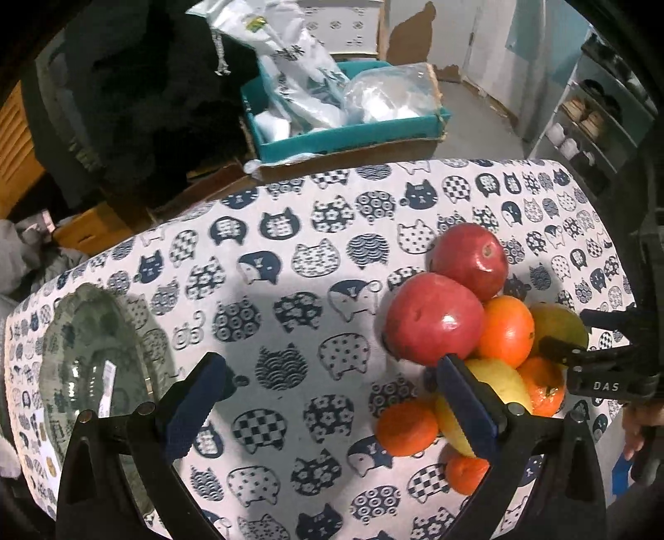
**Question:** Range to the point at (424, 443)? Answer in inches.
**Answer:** 5

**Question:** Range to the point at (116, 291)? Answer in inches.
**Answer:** 9

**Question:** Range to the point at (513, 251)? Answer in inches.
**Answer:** 10

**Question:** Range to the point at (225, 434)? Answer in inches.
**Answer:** 6

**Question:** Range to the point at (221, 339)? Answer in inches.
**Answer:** 7

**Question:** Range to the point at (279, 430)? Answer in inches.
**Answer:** 6

